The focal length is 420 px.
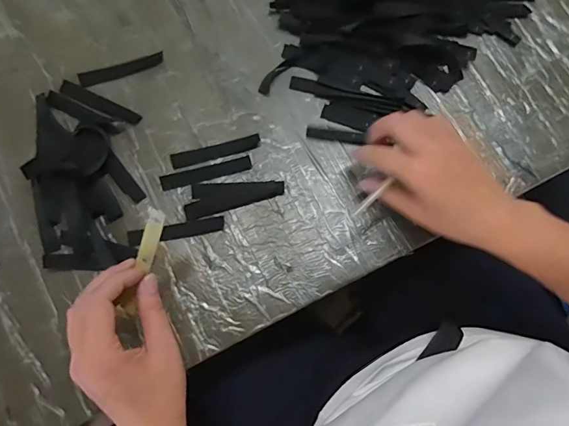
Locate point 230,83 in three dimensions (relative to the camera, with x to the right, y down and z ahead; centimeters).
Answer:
(-5.8, -13.8, 44.8)

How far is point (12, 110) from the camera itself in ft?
1.434

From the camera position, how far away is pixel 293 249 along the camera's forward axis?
1.335 feet

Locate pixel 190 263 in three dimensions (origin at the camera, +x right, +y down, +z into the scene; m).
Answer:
(-0.090, 0.049, 0.402)

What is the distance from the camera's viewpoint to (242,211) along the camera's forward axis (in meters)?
0.415

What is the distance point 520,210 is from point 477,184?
0.040 metres

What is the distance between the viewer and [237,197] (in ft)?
1.370

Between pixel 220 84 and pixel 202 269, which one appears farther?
pixel 220 84

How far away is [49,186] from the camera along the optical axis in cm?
40.6

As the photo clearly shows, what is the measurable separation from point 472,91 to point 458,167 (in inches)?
5.77

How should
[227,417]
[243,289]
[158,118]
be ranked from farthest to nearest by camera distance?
1. [227,417]
2. [158,118]
3. [243,289]

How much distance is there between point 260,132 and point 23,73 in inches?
10.25

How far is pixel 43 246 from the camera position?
401 mm

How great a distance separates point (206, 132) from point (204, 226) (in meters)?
0.099

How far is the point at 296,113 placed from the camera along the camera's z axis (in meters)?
0.438

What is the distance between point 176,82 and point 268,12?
0.129m

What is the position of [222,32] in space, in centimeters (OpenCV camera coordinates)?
(-6.8, -19.8, 46.1)

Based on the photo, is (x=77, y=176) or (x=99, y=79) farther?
(x=99, y=79)

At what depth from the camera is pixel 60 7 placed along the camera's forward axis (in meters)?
0.468

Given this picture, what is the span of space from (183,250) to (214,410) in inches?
8.33

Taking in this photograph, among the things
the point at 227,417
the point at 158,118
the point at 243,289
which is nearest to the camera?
the point at 243,289

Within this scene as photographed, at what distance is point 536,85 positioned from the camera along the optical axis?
1.444ft

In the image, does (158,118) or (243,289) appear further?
(158,118)
